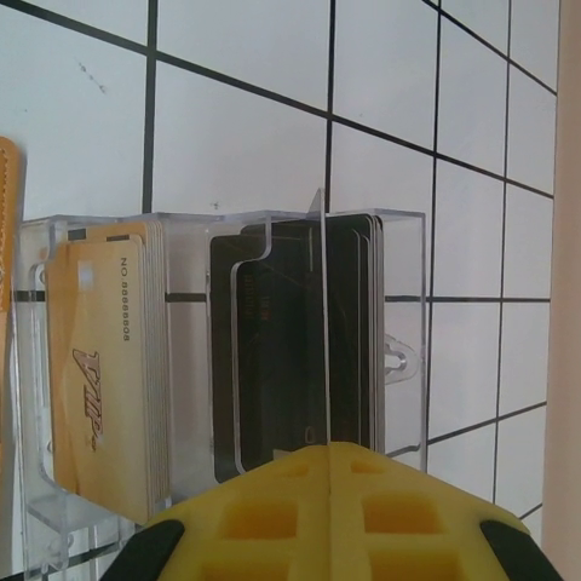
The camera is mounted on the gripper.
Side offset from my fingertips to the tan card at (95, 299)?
Left: 73 mm

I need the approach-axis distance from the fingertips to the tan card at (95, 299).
66 mm

